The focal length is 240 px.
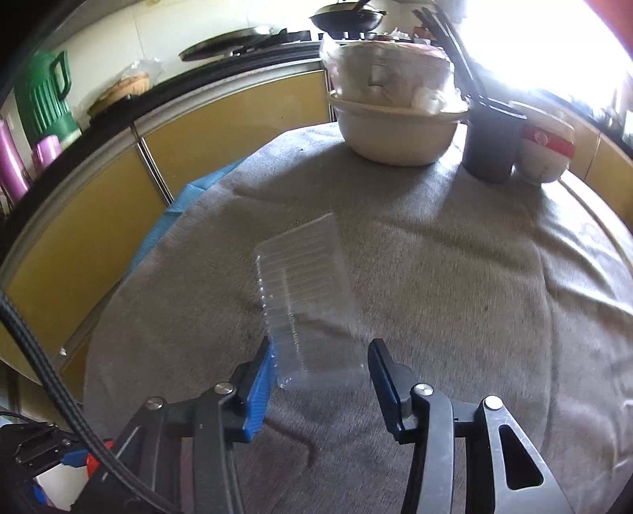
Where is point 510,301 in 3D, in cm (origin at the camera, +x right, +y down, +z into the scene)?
(14.8, 1.8, 14.6)

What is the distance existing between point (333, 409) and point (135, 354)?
16.6cm

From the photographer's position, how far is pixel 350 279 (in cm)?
17.7

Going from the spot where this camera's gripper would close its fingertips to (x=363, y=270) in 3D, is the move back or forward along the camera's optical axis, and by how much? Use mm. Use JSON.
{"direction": "forward", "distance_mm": 51}

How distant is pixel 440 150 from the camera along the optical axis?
0.795 feet

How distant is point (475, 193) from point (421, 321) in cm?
18.4

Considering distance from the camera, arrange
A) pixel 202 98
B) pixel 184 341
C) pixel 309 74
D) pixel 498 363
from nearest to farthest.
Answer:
pixel 498 363 → pixel 184 341 → pixel 202 98 → pixel 309 74

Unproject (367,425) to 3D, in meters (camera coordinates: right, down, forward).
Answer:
(0.026, 0.082, 0.117)

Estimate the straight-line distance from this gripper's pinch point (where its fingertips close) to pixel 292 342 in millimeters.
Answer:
30

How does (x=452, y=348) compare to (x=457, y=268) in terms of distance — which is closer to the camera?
(x=452, y=348)

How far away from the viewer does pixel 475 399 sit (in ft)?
0.372

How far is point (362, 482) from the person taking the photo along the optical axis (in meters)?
0.097

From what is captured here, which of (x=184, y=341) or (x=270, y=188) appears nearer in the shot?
(x=184, y=341)

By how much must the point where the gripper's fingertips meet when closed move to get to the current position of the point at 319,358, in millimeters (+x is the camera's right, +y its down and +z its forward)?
(-1, 13, 16)

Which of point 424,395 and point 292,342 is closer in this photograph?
point 424,395

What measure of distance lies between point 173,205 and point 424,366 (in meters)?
0.325

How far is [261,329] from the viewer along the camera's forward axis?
0.526 ft

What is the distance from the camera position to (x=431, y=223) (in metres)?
0.202

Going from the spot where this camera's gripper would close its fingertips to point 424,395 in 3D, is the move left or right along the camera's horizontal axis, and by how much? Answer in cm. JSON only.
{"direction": "right", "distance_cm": 3.5}

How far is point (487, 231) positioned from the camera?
19.0cm

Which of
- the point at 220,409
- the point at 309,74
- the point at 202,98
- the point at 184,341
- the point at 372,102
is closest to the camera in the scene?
the point at 220,409

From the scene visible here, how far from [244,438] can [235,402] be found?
14 mm

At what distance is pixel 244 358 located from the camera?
14.9 cm

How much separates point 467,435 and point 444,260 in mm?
143

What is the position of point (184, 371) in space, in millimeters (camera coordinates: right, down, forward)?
(-98, 66, 146)

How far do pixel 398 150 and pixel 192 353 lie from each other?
0.284 meters

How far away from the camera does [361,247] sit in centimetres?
19.4
